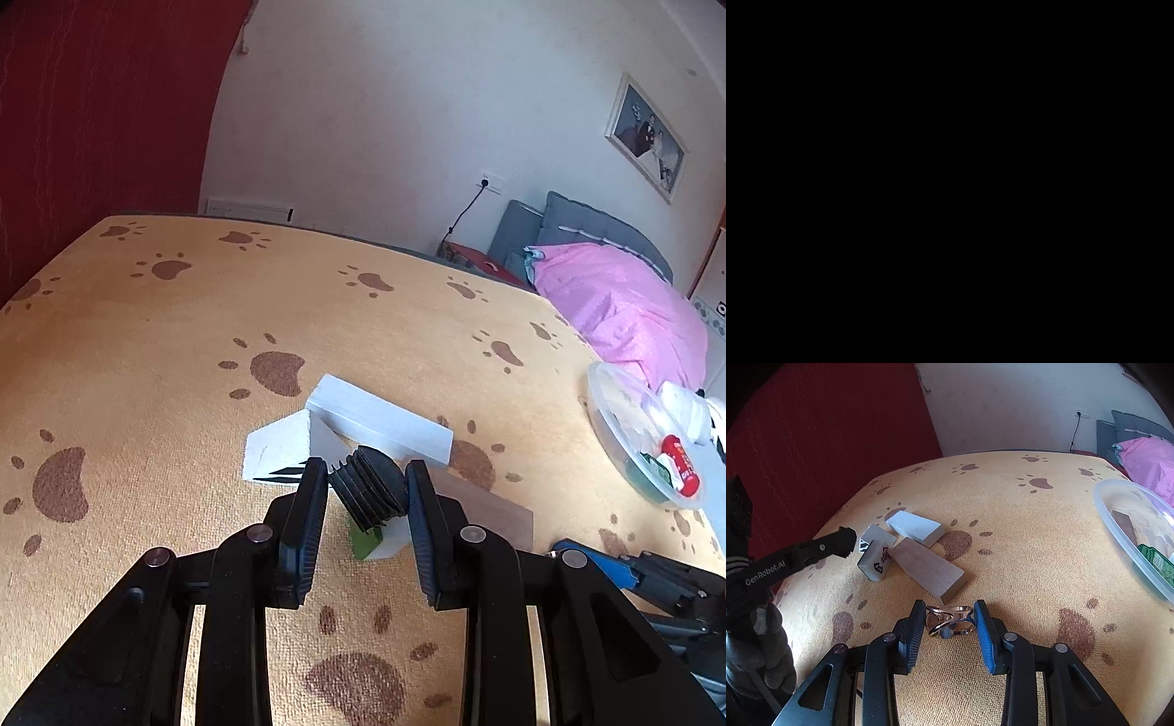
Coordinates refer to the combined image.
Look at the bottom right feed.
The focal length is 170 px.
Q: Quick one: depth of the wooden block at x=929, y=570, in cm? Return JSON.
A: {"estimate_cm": 14.6}
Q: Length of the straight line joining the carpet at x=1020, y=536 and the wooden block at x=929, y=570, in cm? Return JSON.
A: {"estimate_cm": 9.7}
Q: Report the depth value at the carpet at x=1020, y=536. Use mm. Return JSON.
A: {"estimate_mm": 166}
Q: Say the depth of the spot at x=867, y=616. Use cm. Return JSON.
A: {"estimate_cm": 14.6}
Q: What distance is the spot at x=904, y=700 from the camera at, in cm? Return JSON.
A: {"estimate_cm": 8.9}
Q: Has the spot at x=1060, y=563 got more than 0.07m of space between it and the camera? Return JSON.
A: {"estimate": true}
